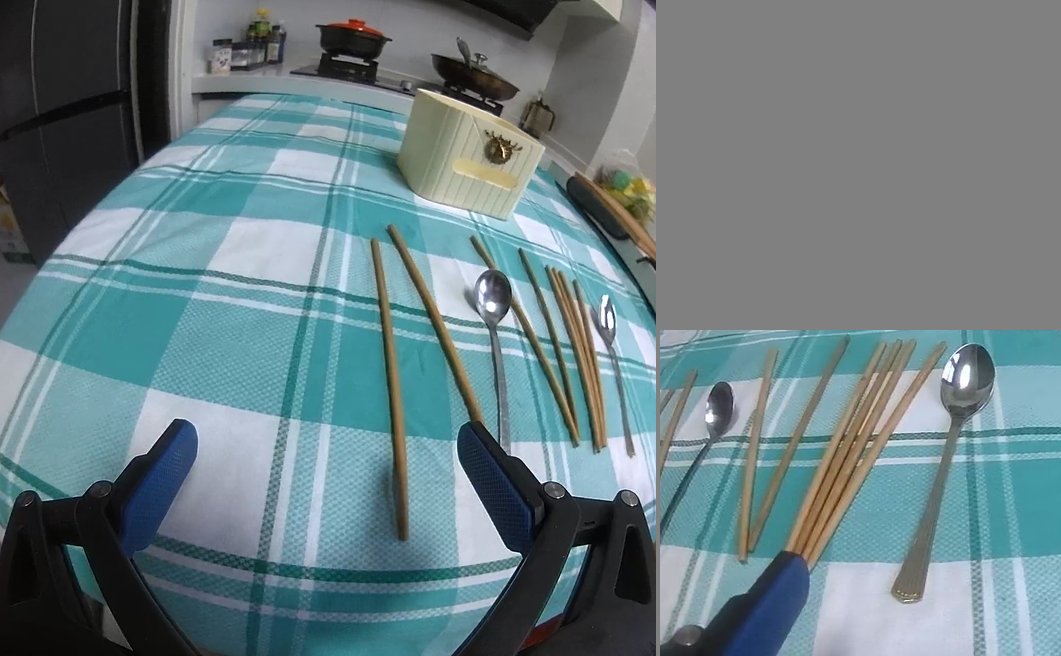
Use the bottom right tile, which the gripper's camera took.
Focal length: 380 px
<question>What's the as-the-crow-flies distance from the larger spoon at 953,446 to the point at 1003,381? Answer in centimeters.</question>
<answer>8.0 cm</answer>
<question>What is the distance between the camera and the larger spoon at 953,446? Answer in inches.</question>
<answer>9.4 in</answer>
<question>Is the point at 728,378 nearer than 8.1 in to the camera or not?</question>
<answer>no</answer>
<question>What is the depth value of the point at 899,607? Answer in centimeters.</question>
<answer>18.0 cm</answer>
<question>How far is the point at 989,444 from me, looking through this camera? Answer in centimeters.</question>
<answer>23.4 cm</answer>
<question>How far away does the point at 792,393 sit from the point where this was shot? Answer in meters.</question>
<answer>0.308 m</answer>
